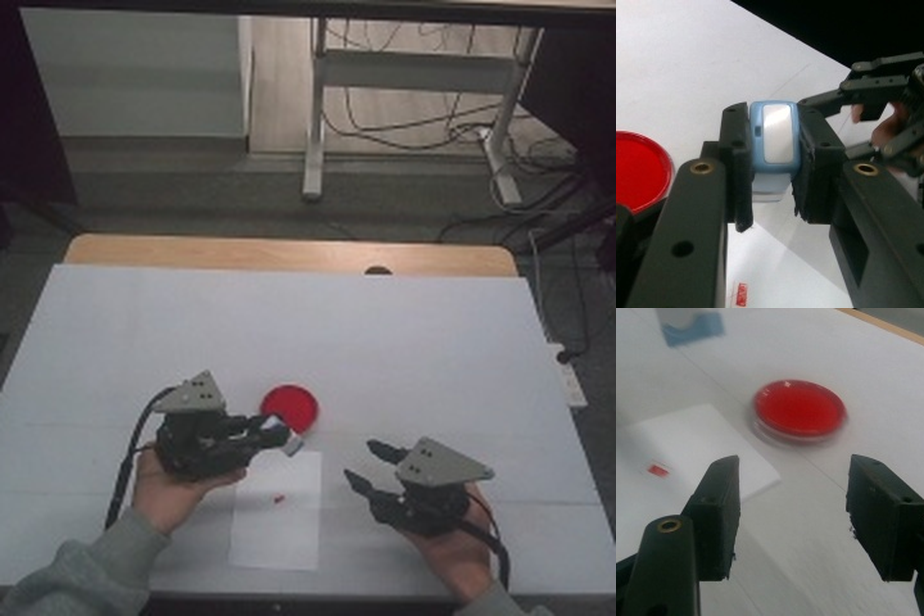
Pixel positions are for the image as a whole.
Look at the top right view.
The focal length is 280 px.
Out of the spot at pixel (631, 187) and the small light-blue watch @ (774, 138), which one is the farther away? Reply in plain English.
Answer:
Seen from the camera, of the spot at pixel (631, 187) and the small light-blue watch @ (774, 138) the further one is the spot at pixel (631, 187).
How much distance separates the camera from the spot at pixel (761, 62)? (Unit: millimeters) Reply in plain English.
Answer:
The camera is separated from the spot at pixel (761, 62) by 391 millimeters.
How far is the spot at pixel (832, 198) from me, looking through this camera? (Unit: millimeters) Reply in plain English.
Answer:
The range from the camera to the spot at pixel (832, 198) is 91 millimeters.
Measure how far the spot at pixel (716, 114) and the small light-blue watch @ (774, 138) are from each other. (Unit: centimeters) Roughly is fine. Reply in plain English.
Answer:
Taking depth into account, the spot at pixel (716, 114) and the small light-blue watch @ (774, 138) are 20 centimeters apart.
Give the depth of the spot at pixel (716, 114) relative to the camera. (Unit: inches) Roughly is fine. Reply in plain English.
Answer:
The spot at pixel (716, 114) has a depth from the camera of 11 inches.
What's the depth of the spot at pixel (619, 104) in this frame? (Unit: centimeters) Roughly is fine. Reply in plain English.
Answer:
From the viewpoint of this photo, the spot at pixel (619, 104) is 25 centimeters away.
